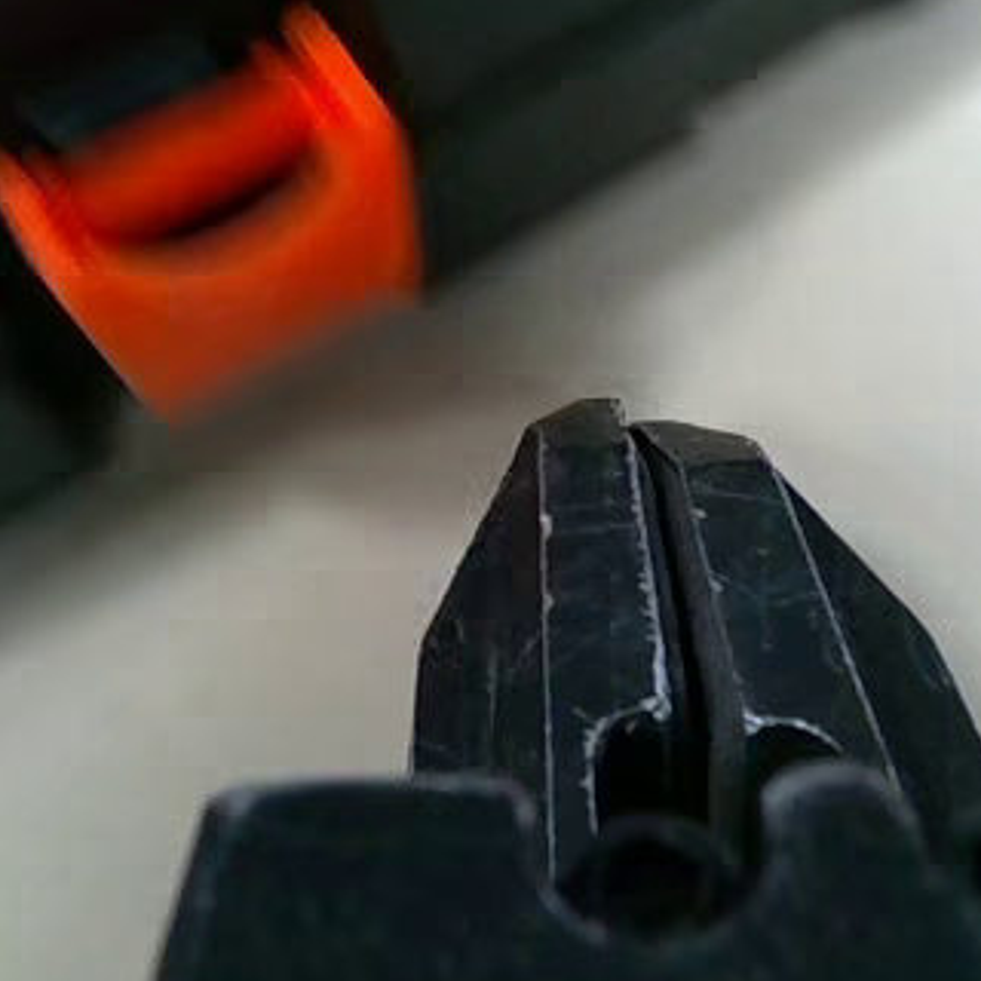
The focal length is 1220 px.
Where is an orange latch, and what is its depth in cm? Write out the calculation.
Pixel: (188, 301)
Edges: (55, 296), (398, 125)
Size in pixels = sqrt((398 - 55)**2 + (296 - 125)**2) = 383 px
Real size ~ 2.7 cm
Depth = focal length * real size / size in pixels = 1220 * 2.7 / 383 = 8.6 cm
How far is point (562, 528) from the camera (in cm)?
7.9
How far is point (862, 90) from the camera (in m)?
0.142
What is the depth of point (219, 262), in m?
0.087
